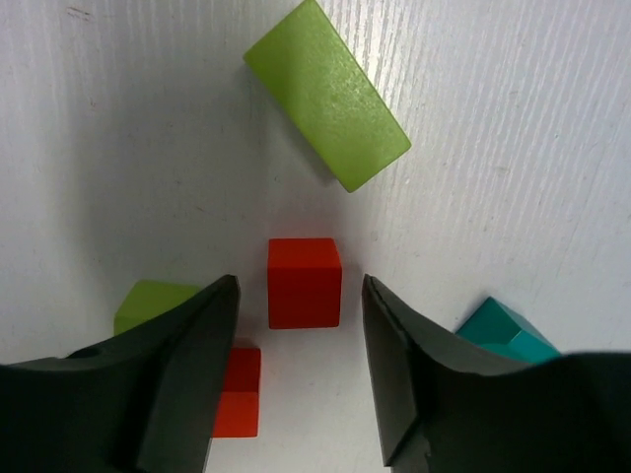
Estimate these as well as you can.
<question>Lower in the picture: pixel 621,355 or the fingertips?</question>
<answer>Pixel 621,355</answer>
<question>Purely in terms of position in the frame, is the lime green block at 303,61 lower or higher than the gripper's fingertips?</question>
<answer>Higher</answer>
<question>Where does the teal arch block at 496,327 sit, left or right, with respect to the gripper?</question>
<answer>Right</answer>
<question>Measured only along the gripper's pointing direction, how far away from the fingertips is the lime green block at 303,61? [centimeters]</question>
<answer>2.1 cm</answer>
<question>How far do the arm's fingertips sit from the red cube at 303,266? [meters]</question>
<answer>0.023 m</answer>
